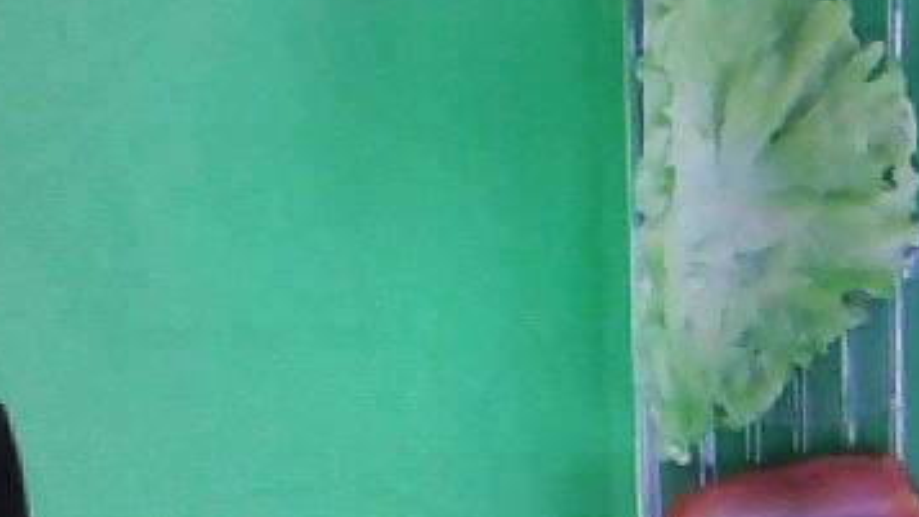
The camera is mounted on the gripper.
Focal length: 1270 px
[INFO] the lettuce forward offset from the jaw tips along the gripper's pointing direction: 163 mm
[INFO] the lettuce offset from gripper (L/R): 57 mm right
